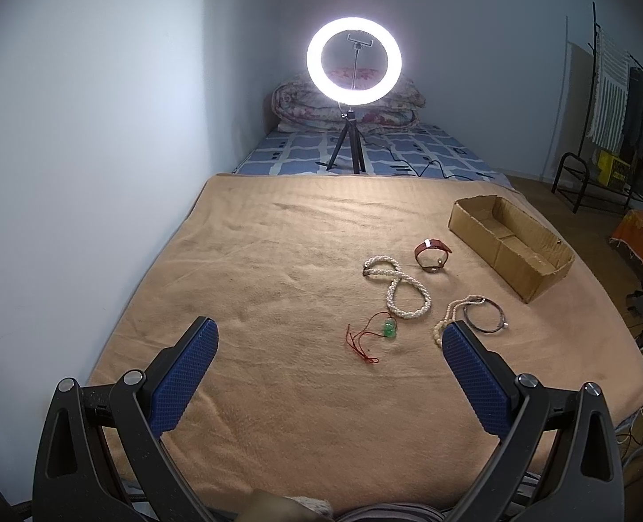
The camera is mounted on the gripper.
- Tell me the distance between the camera and the open cardboard box located at (x=513, y=241). In inches, please. Reply in plain English.
- I'd estimate 20.1 inches.
- Tell me the distance between the camera and the green pendant located at (x=378, y=334). In inches, please. Reply in plain English.
- I'd estimate 14.1 inches.
- Tell me the distance between the camera and the tripod located at (x=351, y=127). In inches, please. Reply in plain English.
- I'd estimate 28.1 inches.
- Tell me the distance between the camera and the tan blanket located at (x=282, y=247). In inches, please. Reply in plain English.
- I'd estimate 19.8 inches.
- Tell me the distance between the camera and pixel (x=433, y=279). In inches, please. Reply in plain English.
- I'd estimate 17.1 inches.
- Tell me the distance between the camera and pixel (x=104, y=357). In inches, please. Reply in plain English.
- I'd estimate 11.8 inches.
- Which sits closer to the camera, pixel (x=483, y=256) or pixel (x=109, y=330), in this frame? Reply in plain English.
- Pixel (x=109, y=330), I think.
